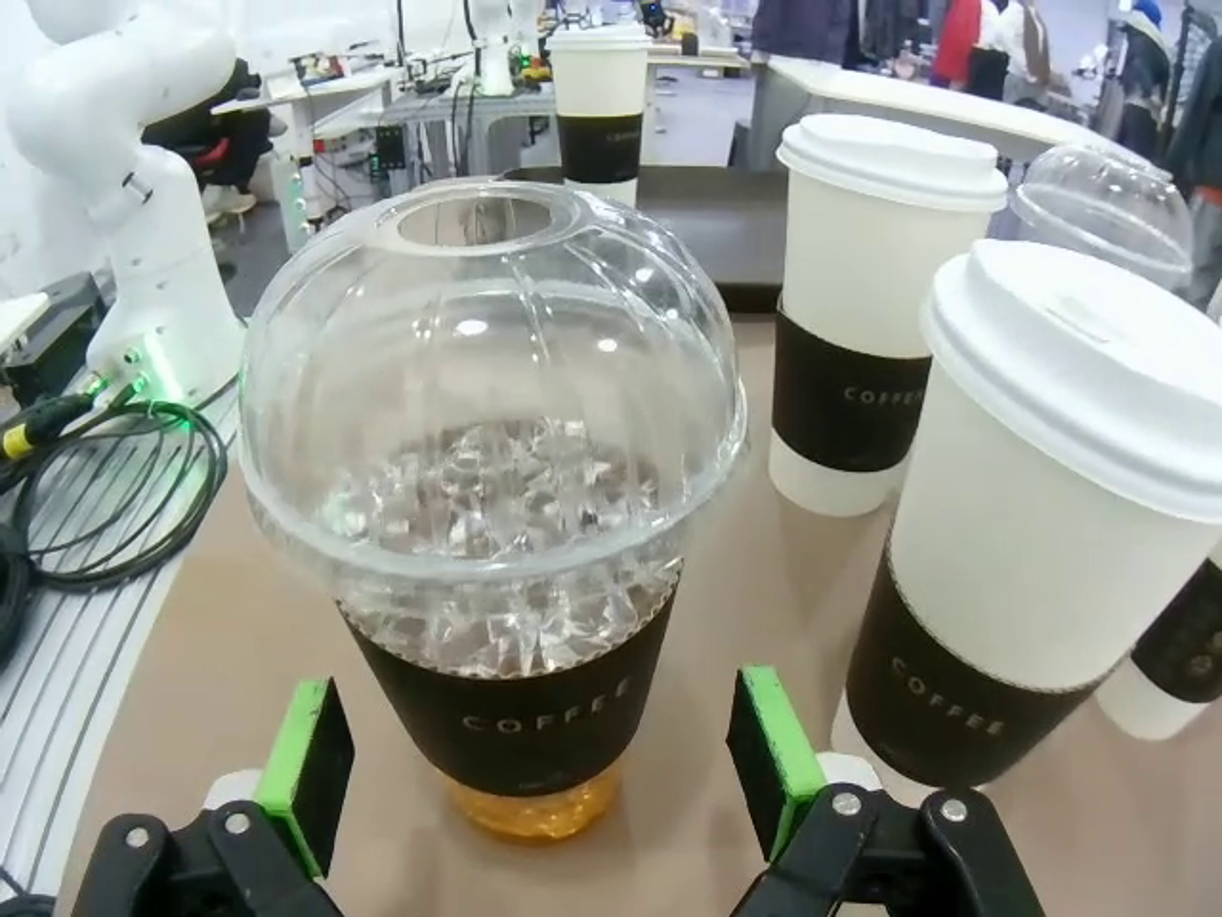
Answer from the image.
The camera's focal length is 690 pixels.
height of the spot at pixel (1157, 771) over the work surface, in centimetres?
Its height is 0.0 centimetres.
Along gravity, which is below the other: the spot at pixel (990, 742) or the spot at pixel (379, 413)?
The spot at pixel (990, 742) is lower.
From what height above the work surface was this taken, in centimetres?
It's 21.3 centimetres up.
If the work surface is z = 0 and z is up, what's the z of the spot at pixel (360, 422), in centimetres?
It's 16.2 centimetres up.
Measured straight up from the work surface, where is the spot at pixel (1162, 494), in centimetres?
It's 15.5 centimetres up.
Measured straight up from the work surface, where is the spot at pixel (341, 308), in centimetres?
Its height is 17.3 centimetres.
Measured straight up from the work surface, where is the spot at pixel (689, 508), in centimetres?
It's 14.8 centimetres up.
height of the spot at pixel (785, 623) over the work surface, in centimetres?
Its height is 0.0 centimetres.
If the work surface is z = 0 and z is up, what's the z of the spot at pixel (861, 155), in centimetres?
It's 16.3 centimetres up.
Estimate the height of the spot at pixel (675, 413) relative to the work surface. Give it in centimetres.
It's 15.8 centimetres up.
